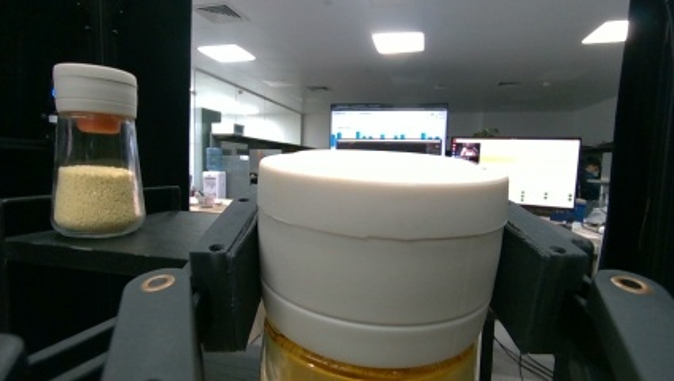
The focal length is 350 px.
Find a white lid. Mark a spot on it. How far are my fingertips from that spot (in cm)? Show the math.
Where the fingertips would meet: pixel (364, 211), depth ≈ 11.2 cm
White lid: pixel (97, 89), depth ≈ 24.2 cm
Ahead = object depth - fingertip depth = 24.2 - 11.2 = 13.0 cm
Right of the fingertips ≈ -17.7 cm
Down from the fingertips ≈ -7.8 cm
Straight-line distance = √(ahead² + right² + down²) = √(13.0² + (-17.7)² + (-7.8)²) = 23.3 cm
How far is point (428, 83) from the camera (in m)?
4.832
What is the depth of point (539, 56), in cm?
383.7
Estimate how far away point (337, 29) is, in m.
3.513
